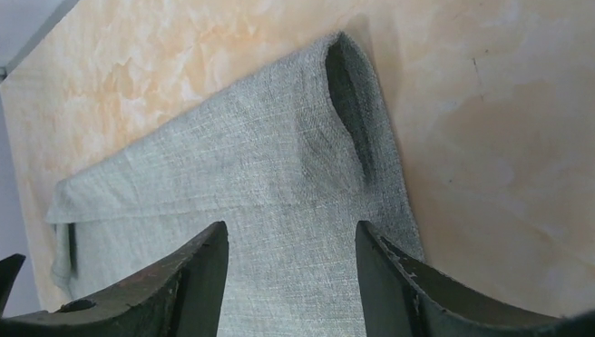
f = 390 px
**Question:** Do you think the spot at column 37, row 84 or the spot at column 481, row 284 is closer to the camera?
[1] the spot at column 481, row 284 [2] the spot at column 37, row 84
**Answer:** 1

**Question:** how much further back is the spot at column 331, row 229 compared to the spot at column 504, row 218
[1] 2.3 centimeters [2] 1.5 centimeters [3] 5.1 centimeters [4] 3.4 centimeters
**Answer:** 3

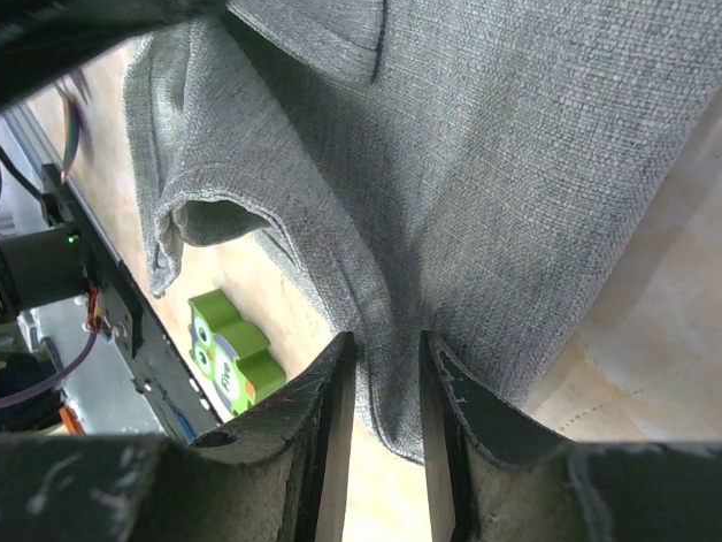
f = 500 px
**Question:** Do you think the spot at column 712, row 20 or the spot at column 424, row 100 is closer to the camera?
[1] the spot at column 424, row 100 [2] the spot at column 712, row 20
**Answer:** 2

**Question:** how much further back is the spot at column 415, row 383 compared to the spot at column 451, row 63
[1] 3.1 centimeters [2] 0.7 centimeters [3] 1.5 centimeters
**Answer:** 1

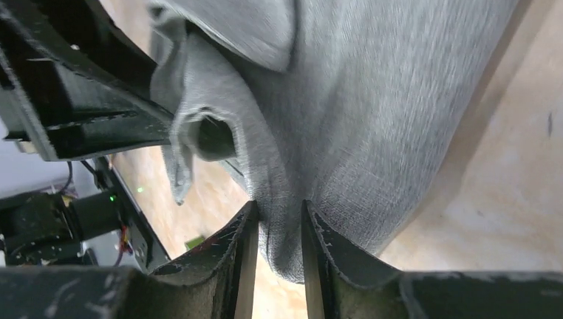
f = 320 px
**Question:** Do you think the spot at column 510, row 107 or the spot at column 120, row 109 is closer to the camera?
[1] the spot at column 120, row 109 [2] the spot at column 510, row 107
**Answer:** 2

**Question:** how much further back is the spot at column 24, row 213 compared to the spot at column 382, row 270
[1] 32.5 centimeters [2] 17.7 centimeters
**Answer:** 1

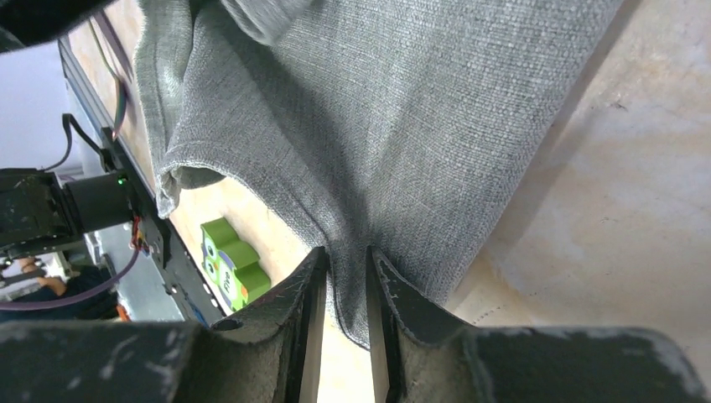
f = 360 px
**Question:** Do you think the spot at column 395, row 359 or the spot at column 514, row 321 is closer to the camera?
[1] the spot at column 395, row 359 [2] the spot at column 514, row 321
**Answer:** 1

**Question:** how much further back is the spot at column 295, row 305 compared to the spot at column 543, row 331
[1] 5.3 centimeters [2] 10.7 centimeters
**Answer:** 1

